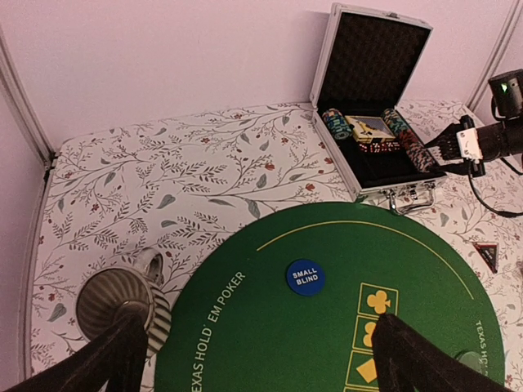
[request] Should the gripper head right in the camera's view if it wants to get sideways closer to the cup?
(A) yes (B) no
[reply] (B)
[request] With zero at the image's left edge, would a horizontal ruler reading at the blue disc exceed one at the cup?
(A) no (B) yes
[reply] (B)
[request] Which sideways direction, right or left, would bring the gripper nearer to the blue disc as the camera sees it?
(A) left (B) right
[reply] (B)
